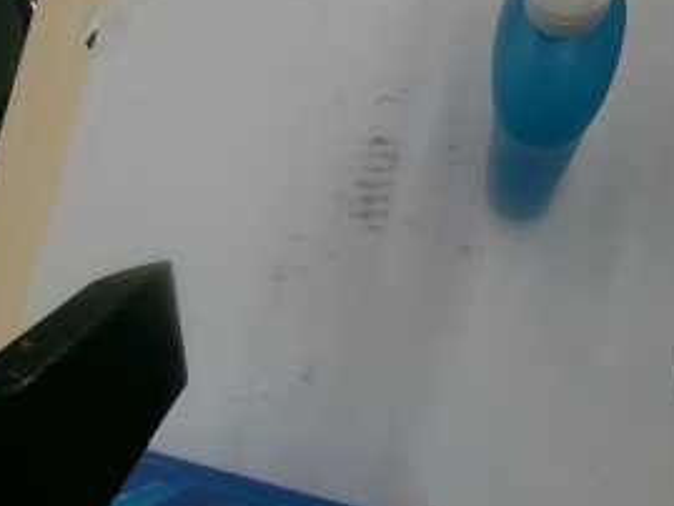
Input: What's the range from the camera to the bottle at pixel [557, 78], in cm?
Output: 22.0 cm.
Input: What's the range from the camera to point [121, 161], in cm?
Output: 46.3 cm.
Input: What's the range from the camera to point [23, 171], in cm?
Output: 50.4 cm.
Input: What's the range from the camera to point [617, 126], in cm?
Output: 36.8 cm.
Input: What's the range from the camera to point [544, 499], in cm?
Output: 33.8 cm.
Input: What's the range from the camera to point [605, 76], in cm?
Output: 22.0 cm.
